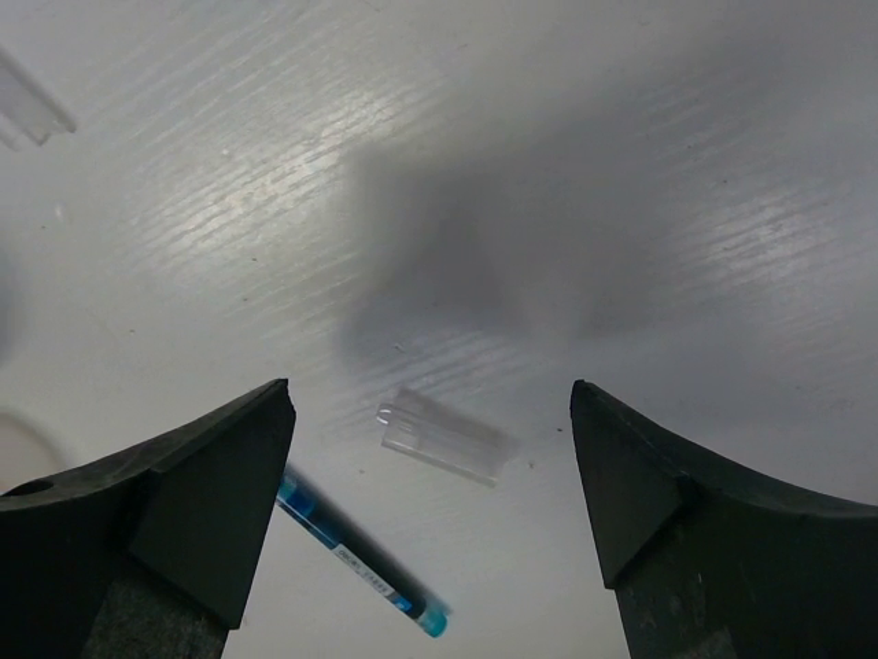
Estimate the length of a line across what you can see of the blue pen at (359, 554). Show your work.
True size ≈ 1.2 cm
Edge pixels: (349, 566), (371, 542)
Size in the image = √((371 − 349)² + (566 − 542)²) = 33 px
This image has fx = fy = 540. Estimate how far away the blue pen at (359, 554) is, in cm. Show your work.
Distance from the camera = focal length × true size / size in the image = 540 × 1.2 / 33 = 19.6 cm
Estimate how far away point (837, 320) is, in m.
0.158
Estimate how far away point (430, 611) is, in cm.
21.3
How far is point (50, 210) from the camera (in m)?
0.159
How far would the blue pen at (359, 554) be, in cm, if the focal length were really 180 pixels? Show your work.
Distance from the camera = focal length × true size / size in the image = 180 × 1.2 / 33 = 6.5 cm
